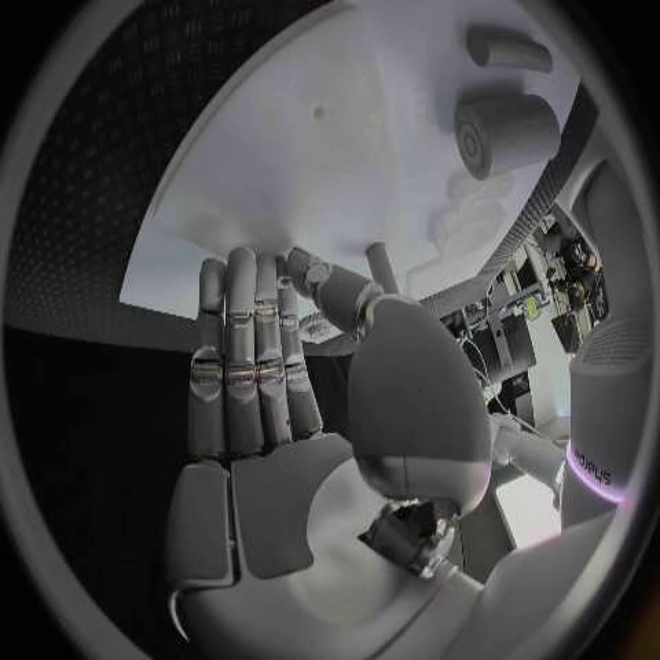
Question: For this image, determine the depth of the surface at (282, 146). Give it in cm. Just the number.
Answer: 6.2

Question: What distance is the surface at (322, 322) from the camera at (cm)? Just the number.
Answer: 26.7

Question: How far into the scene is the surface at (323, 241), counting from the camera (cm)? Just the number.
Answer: 12.4

